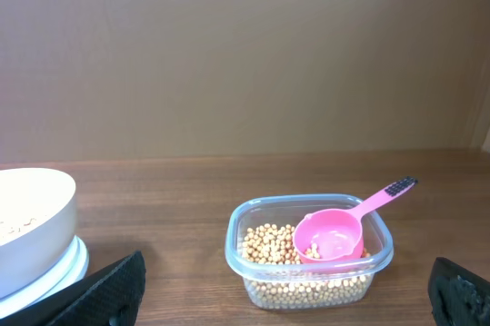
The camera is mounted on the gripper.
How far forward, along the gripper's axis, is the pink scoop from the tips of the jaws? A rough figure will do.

approx. 202 millimeters

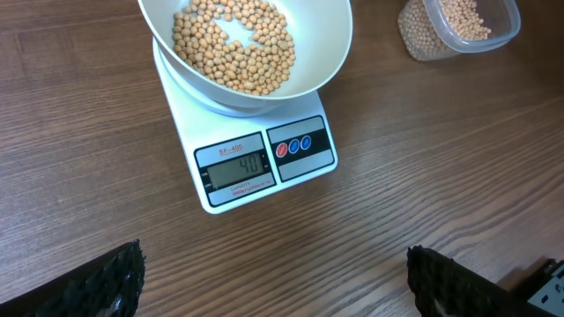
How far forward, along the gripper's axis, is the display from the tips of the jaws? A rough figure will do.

approx. 166 millimeters

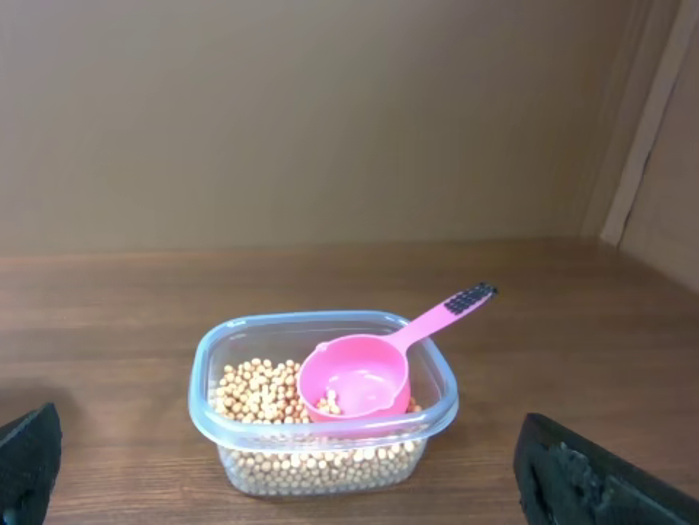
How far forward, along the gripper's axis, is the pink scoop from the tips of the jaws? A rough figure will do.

approx. 203 millimeters

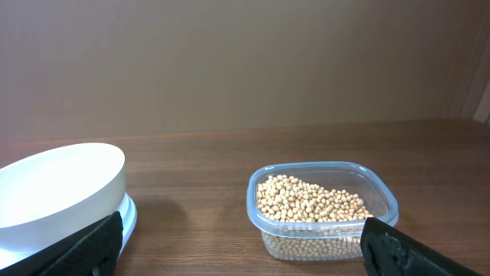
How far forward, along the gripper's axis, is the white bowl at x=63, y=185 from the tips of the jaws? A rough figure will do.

approx. 228 millimeters

